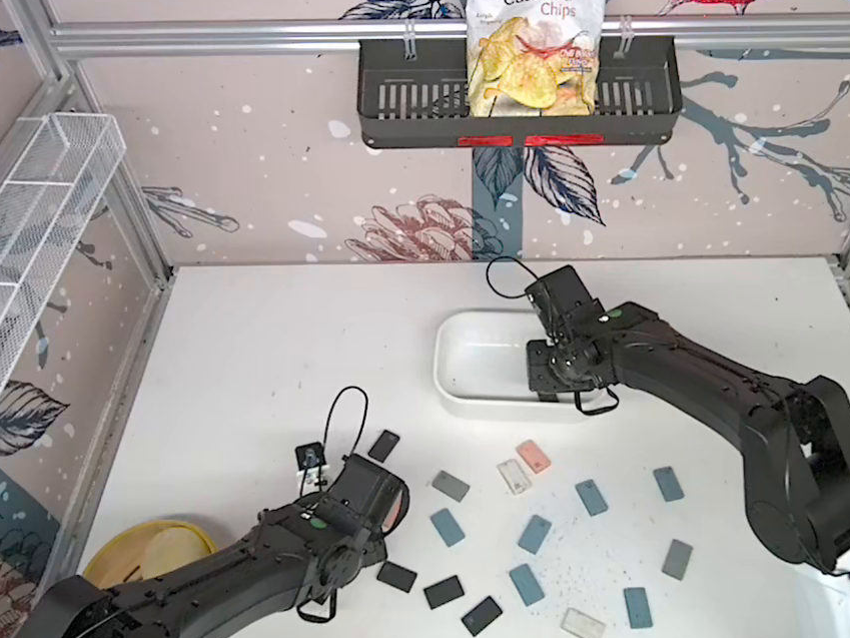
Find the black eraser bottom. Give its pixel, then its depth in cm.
(478, 618), 85.6 cm
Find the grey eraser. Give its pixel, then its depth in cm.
(451, 486), 96.9 cm
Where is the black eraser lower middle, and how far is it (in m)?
(438, 595), 0.873 m
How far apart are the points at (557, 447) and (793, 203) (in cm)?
61.0
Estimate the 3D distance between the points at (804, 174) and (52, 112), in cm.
110.3
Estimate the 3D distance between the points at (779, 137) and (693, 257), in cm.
23.8
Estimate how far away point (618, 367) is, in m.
0.71
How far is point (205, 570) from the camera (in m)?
0.54
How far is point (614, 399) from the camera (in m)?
0.84
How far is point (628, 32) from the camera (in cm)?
92.3
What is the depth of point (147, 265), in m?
1.23
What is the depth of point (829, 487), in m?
0.57
